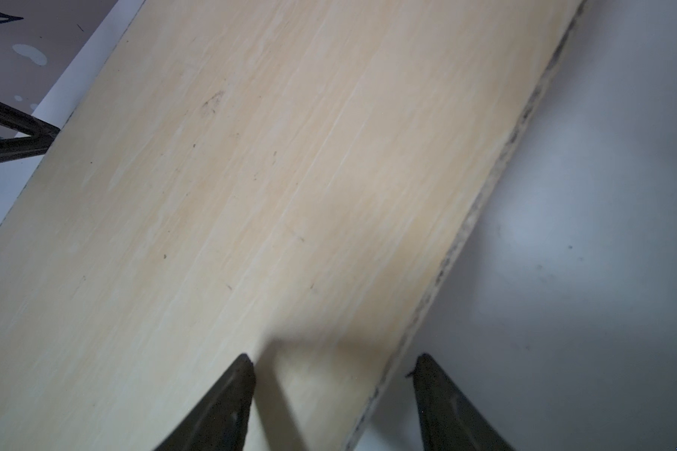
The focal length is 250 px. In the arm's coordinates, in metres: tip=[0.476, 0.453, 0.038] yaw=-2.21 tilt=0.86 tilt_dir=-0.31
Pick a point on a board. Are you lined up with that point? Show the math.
Board: at (273, 162)
Going straight down, the gripper lands at: (335, 367)
Offset right in the picture ≈ -0.024 m
Offset up in the picture ≈ 0.077 m
Picture right, in the arm's axes = (cos(yaw), sin(yaw)) = (cos(-2.21), sin(-2.21)) = (-0.597, -0.803)
Picture up, in the arm's axes = (-sin(yaw), cos(yaw)) = (0.803, -0.597)
Move = offset right · picture right + offset up · picture up = -0.024 · (-0.597, -0.803) + 0.077 · (0.803, -0.597) = (0.076, -0.027) m
Goal = tip + move = (0.476, 0.453) + (0.076, -0.027) = (0.552, 0.426) m
Distance to move = √(0.076² + (-0.027)²) = 0.081 m
Lined up (within 0.02 m)? 0.081 ≥ 0.02, so no
